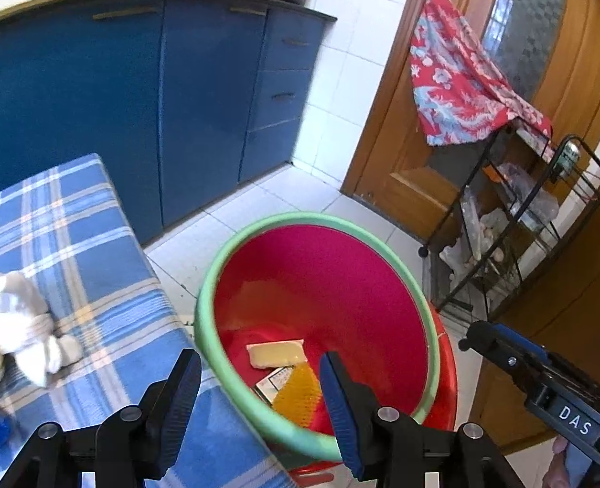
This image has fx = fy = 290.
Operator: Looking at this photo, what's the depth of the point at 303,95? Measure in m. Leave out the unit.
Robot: 1.195
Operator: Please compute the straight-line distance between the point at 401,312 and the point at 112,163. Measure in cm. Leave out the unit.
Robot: 68.8
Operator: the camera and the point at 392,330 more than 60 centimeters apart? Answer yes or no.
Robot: no
